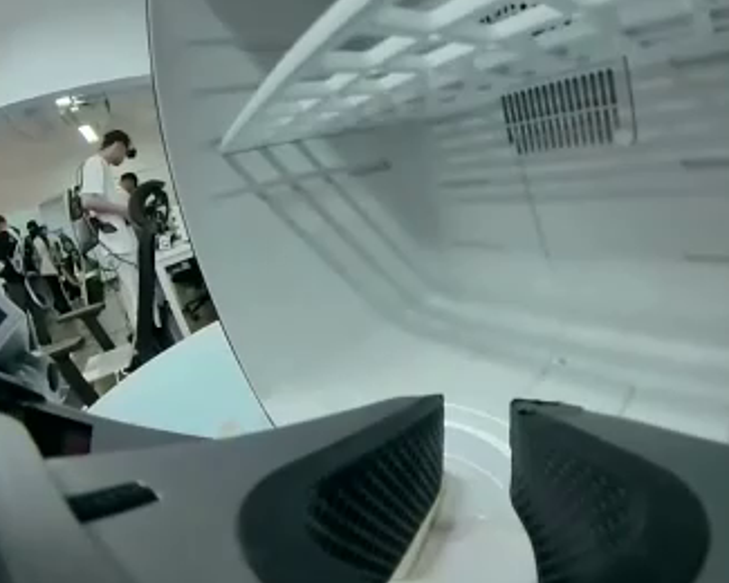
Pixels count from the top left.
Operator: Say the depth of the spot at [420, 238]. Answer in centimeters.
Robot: 35.4 centimeters
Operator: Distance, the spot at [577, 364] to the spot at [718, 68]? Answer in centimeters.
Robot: 21.8 centimeters
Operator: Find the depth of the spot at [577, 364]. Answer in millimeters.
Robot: 217 millimeters
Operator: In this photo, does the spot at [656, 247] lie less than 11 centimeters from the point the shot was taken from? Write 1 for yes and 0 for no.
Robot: 0
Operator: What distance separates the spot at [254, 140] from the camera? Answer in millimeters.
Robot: 242 millimeters
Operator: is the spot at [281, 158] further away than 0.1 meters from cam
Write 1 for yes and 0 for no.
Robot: 1
